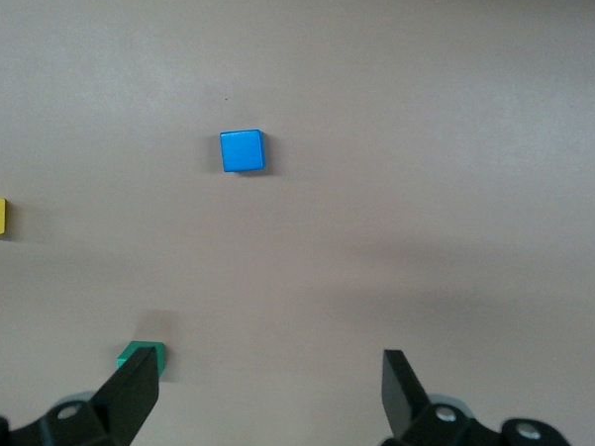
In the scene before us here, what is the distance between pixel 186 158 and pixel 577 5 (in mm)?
556

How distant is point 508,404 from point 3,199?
82.2cm

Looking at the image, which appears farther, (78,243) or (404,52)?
(78,243)

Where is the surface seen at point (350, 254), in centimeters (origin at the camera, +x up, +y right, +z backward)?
(-4.6, 7.8, -55.7)

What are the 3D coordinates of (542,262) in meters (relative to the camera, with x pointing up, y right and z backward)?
(-0.059, 0.364, -0.564)

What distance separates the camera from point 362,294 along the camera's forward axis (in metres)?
0.570

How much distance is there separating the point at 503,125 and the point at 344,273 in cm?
30.4

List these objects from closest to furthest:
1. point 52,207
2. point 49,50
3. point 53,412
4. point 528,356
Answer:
point 53,412, point 49,50, point 52,207, point 528,356

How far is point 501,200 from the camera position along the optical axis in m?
0.544

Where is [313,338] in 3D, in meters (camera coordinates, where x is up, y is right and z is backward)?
(-0.176, 0.024, -0.584)

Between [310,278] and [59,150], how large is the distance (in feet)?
1.284

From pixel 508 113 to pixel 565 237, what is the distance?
206 mm

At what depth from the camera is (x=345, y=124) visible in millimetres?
520

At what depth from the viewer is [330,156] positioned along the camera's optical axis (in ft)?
1.733

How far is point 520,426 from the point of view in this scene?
0.099m

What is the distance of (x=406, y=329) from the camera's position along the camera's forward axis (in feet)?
1.911

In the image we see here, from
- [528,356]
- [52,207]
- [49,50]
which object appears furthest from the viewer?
[528,356]

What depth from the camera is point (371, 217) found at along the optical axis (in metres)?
0.546

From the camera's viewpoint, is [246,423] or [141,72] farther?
[246,423]

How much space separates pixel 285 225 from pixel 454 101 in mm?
288

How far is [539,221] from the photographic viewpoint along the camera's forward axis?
1.807ft

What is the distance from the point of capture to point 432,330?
58.3 centimetres

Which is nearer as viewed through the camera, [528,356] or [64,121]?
[64,121]
